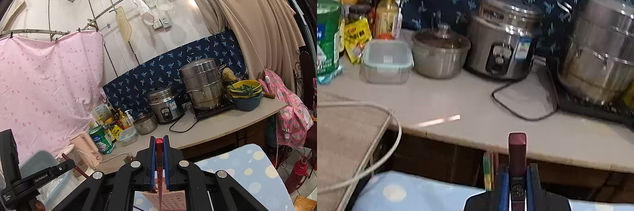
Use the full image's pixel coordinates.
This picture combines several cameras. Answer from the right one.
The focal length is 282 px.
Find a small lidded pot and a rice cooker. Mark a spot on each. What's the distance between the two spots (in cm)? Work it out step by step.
Small lidded pot: at (440, 51), depth ≈ 79.5 cm
Rice cooker: at (505, 44), depth ≈ 85.6 cm
Gap across the image ≈ 19.0 cm
Depth gap = 85.6 − 79.5 = 6.1 cm
Distance = √(gap across the image² + depth gap²) = √(19.0² + 6.1²) = 20.0 cm
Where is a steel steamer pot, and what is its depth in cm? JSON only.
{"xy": [607, 49], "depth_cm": 78.6}
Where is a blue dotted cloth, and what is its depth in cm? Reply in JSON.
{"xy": [406, 203], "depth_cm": 47.6}
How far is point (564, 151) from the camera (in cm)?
70.8
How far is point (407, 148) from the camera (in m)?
0.786
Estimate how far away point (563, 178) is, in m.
0.864
